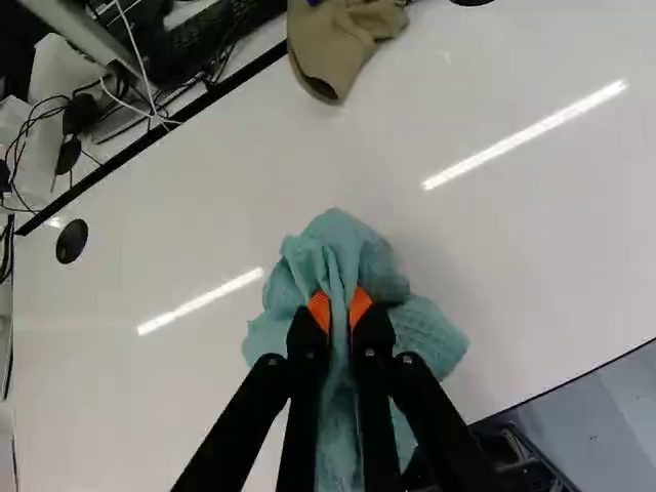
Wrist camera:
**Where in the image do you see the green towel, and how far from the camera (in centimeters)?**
<344, 257>, 15.8 cm

